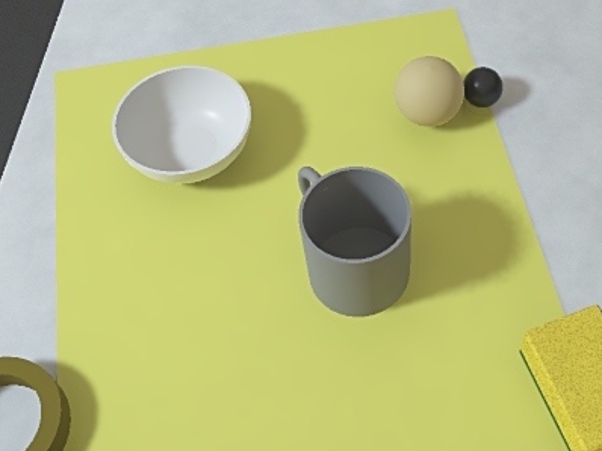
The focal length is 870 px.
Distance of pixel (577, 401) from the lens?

64.0 centimetres.

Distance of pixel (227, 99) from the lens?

83.6 centimetres.

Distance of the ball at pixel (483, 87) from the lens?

80.4 centimetres.

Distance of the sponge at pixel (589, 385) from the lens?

64.6 centimetres.

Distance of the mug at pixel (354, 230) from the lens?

77.4 centimetres.

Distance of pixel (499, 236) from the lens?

76.1 centimetres.

